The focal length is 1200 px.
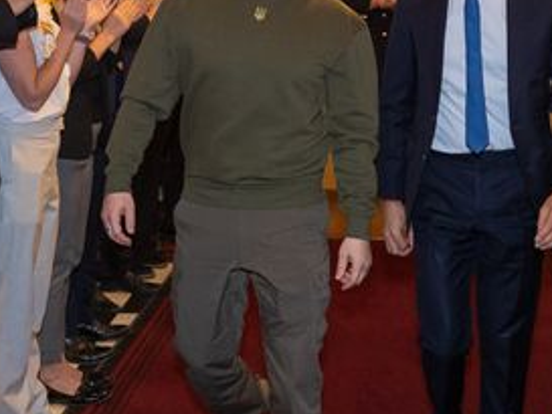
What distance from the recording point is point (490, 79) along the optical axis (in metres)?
3.23

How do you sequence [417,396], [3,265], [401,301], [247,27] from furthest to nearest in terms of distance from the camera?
1. [401,301]
2. [417,396]
3. [3,265]
4. [247,27]

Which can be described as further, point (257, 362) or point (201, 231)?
point (257, 362)

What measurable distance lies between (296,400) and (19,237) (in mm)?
1115

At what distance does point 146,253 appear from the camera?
252 inches

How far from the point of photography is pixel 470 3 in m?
3.23

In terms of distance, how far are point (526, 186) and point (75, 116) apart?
1.86 m

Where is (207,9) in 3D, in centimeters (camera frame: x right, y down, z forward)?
(-18, -52, 315)

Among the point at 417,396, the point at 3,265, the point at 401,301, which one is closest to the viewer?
the point at 3,265

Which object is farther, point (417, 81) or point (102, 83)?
point (102, 83)

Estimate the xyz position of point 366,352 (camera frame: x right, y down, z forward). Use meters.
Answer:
(0.38, 0.61, 4.99)

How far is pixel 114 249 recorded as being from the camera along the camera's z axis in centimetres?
609

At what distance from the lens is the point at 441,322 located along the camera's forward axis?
3.34m

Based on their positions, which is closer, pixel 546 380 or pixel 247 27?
pixel 247 27

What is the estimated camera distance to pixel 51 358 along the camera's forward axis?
14.9ft

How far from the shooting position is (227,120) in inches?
123

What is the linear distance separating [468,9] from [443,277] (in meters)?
0.74

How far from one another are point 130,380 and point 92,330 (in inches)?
21.5

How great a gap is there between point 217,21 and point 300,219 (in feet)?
1.83

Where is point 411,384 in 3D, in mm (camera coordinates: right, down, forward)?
(522, 686, 4592)

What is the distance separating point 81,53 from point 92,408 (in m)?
1.27

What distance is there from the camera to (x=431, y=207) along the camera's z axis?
330 centimetres

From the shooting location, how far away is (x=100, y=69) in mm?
4970
